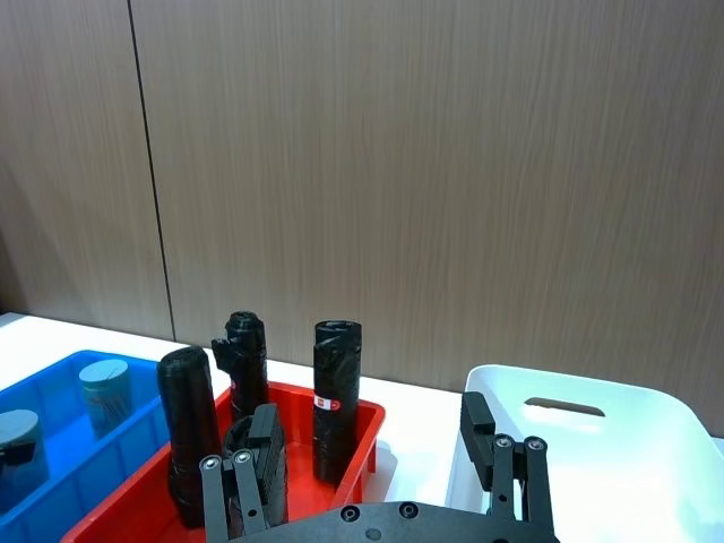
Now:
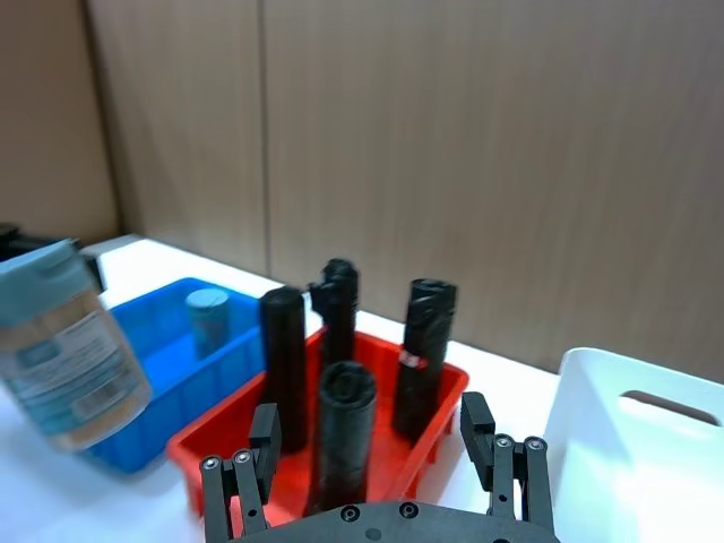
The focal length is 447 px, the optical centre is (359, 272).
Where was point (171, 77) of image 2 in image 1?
[47, 143]
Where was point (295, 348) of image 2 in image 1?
[203, 411]
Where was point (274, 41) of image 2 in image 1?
[157, 103]
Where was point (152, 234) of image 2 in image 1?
[36, 310]
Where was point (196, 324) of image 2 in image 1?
[92, 400]
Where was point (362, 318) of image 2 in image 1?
[272, 368]
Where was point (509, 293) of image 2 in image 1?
[414, 324]
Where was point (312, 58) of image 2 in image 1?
[198, 117]
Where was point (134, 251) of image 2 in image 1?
[15, 330]
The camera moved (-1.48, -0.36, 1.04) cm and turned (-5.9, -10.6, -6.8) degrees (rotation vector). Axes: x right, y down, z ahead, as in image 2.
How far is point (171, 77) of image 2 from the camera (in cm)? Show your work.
In image 1: (47, 143)
Lens distortion: small
With the camera's turn undone = (47, 143) rotated by (5.9, 10.6, 6.8) degrees = (166, 78)
Shift in x = 166 - 171 = -5 px, too small to triangulate
Depth ≈ 73.7 cm
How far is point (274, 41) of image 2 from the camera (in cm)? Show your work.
In image 1: (157, 103)
Lens distortion: small
With the camera's turn undone = (157, 103) rotated by (5.9, 10.6, 6.8) degrees = (266, 42)
Shift in x = 266 - 274 = -8 px, too small to triangulate
Depth ≈ 62.4 cm
